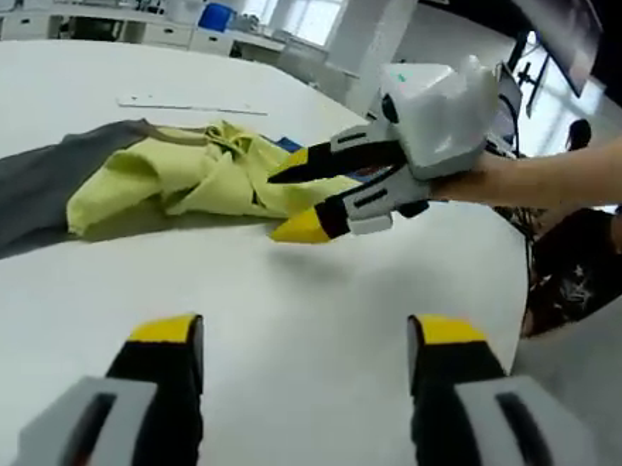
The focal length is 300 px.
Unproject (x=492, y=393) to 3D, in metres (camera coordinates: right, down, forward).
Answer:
(0.048, 0.044, 0.060)

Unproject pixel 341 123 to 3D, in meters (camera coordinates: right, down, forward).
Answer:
(0.080, -0.281, 0.730)

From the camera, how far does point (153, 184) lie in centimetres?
20.5

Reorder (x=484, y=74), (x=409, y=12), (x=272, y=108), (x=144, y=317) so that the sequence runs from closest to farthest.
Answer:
1. (x=484, y=74)
2. (x=144, y=317)
3. (x=272, y=108)
4. (x=409, y=12)

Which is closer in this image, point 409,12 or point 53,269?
point 53,269

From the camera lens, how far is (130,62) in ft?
1.736

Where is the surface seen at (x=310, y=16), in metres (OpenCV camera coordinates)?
(0.016, -4.206, 4.712)

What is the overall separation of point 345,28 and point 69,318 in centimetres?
504.4

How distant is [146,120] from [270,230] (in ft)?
0.757

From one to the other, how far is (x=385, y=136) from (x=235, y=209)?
0.145 m

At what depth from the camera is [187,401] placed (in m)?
0.067

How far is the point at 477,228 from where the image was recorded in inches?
20.58

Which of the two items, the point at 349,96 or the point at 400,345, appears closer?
the point at 400,345

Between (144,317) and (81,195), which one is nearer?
(144,317)

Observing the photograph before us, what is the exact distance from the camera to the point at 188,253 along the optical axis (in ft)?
0.703

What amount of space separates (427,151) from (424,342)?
131mm

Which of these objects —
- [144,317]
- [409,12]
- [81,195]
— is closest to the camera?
[144,317]

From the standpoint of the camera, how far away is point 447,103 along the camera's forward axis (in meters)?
0.154

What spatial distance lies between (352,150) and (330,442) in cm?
21.4

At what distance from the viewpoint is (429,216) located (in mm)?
465

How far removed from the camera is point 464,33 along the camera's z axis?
3.744 m

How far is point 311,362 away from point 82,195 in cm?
20.9

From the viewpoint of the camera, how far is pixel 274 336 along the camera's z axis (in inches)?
7.57
